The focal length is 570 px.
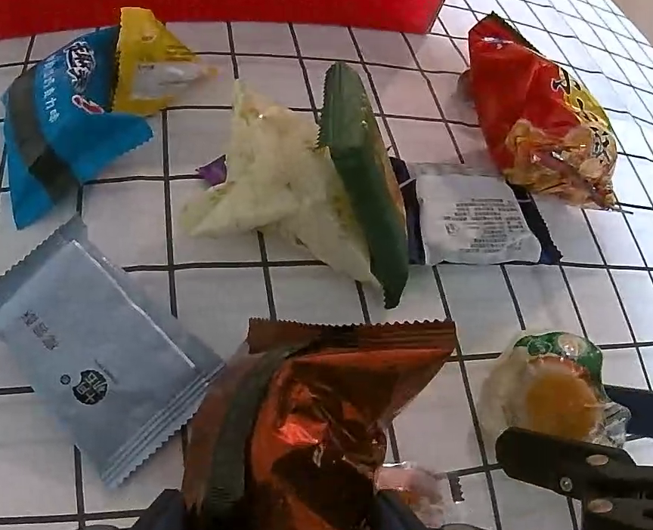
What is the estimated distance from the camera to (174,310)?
0.208 m

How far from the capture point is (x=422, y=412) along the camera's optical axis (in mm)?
212

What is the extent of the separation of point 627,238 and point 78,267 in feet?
0.976

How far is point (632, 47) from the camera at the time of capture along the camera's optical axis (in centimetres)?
48.8

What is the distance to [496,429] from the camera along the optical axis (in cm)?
21.3

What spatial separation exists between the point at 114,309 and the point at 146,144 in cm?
9.8

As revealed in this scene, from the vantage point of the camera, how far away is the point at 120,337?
0.180 meters

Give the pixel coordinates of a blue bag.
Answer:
(58, 121)

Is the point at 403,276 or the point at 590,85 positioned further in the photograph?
the point at 590,85

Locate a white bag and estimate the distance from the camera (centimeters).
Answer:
[270, 182], 20.1 centimeters

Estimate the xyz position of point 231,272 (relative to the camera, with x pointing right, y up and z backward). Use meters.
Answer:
(-0.038, -0.003, -0.223)

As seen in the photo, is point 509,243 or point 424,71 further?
point 424,71

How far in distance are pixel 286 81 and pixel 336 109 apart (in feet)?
0.410

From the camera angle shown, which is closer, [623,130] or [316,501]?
[316,501]

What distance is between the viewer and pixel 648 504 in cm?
11.8

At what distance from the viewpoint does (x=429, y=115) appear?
12.27 inches

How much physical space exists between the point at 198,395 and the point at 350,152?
0.095m

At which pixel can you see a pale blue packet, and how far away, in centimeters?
(88,348), 17.3 centimeters

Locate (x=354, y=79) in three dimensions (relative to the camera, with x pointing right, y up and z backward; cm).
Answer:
(1.1, 6.8, -19.8)

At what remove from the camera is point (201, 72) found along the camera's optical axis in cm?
25.9

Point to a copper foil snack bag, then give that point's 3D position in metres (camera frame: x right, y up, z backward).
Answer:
(307, 469), at (-0.004, -0.047, -0.126)

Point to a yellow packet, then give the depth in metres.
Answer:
(149,61), 0.236 metres
